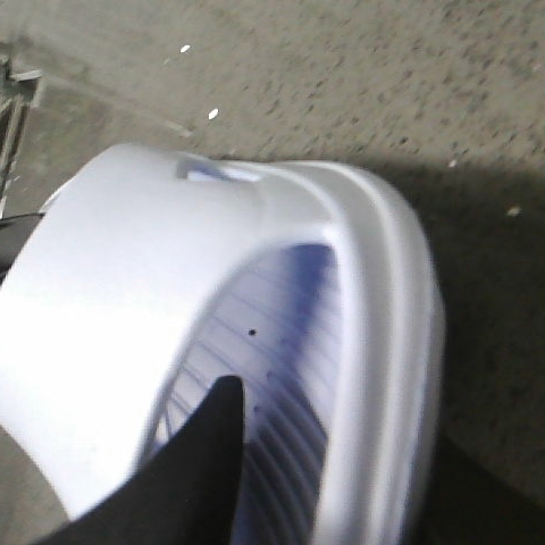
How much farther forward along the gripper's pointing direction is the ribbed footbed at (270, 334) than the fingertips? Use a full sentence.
The forward offset of the ribbed footbed at (270, 334) from the gripper's fingertips along the tool axis is 1.6 cm.
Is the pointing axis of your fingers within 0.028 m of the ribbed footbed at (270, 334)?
yes
